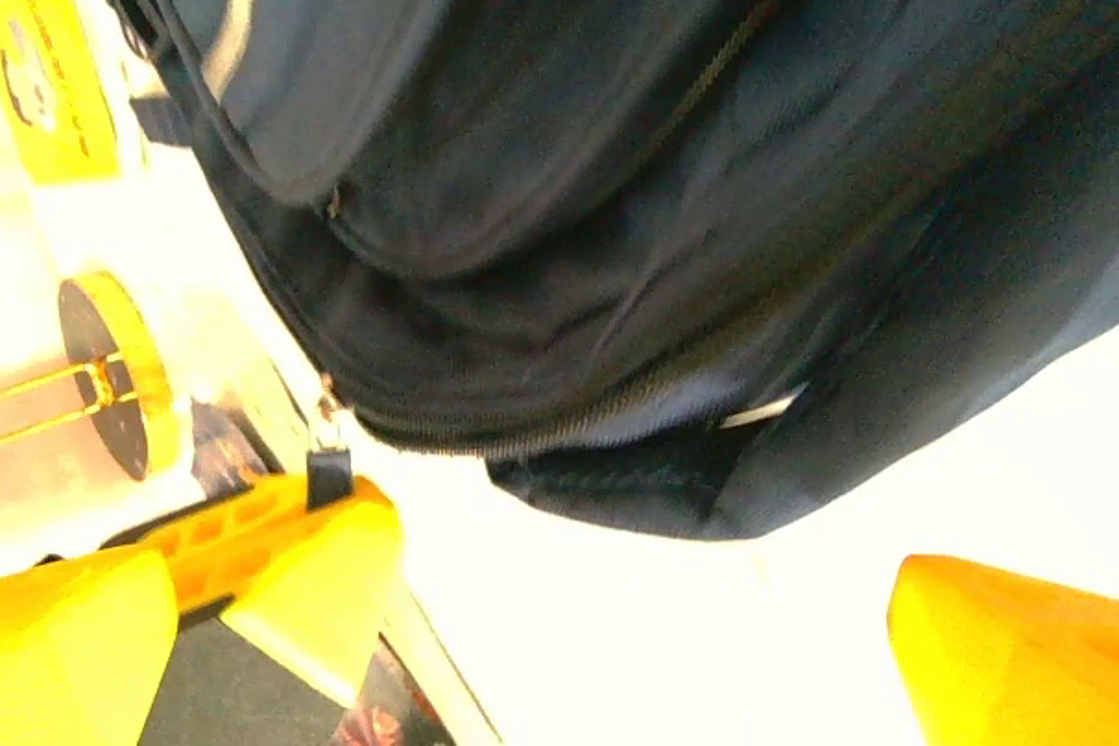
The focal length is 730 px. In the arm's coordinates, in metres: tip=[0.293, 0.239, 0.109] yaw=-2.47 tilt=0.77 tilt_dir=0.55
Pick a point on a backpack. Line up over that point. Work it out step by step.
Backpack: pixel (658, 292)
Going straight down, the gripper lands at: (836, 368)
Error right in the image ≈ -0.012 m
Error up in the image ≈ 0.027 m
Image right, in the arm's axes = (cos(yaw), sin(yaw)) = (cos(-2.47), sin(-2.47)) = (-0.783, -0.622)
Image up, in the arm's axes = (-sin(yaw), cos(yaw)) = (0.622, -0.783)
Move = error right × image right + error up × image up = -0.012 × (-0.783, -0.622) + 0.027 × (0.622, -0.783) = (0.026, -0.014) m
Goal = tip + move = (0.293, 0.239) + (0.026, -0.014) = (0.319, 0.225) m
Distance to move = √(0.026² + (-0.014)²) = 0.030 m
Lined up before moving (within 0.02 m)? 0.030 ≥ 0.02, so no
